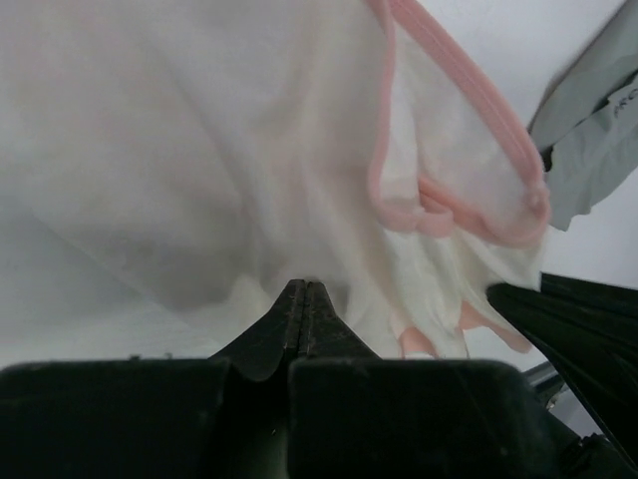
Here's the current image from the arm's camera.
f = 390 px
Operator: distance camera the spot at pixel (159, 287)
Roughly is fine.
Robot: Its depth is about 0.14 m.
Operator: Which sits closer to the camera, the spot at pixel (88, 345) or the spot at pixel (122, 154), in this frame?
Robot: The spot at pixel (122, 154) is nearer.
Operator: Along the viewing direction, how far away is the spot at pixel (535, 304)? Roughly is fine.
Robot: Around 0.12 m.
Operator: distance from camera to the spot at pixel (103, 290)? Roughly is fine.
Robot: Around 0.13 m.
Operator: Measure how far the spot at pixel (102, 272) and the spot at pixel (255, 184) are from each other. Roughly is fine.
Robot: 0.06 m or so.
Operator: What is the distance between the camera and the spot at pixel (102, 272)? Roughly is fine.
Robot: It's roughly 0.13 m from the lens.
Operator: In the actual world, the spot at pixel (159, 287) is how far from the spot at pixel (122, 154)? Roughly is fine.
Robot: Around 0.05 m.
